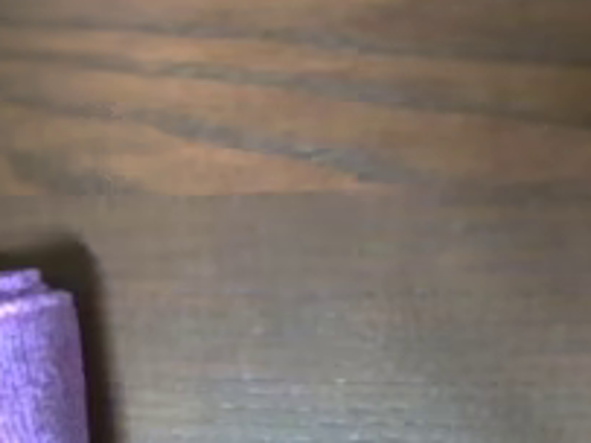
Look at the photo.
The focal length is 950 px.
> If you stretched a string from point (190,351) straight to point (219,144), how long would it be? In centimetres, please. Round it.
Looks like 5 cm.
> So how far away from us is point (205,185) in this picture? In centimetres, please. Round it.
25 cm, roughly.
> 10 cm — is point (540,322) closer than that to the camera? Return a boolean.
false
